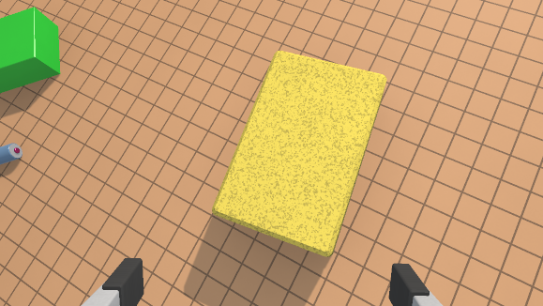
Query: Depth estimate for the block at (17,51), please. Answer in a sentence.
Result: The depth is 9.0 inches.
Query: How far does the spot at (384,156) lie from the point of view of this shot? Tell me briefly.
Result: 7.4 inches, roughly.
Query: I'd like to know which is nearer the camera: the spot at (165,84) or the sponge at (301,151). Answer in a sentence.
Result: I'd say the sponge at (301,151).
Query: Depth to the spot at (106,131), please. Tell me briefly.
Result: 8.9 inches or so.
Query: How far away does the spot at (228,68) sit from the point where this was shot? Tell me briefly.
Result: 8.8 inches or so.
